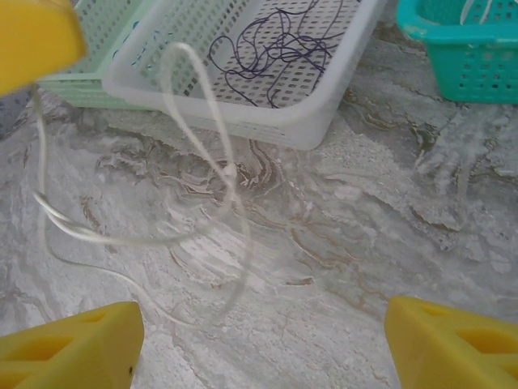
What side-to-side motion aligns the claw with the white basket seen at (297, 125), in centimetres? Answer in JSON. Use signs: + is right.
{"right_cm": 2.6}
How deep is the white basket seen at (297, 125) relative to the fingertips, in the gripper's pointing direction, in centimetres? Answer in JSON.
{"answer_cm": 15.3}
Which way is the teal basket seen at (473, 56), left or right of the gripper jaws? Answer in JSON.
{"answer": "right"}
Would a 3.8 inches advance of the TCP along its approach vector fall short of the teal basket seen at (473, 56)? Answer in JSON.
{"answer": true}
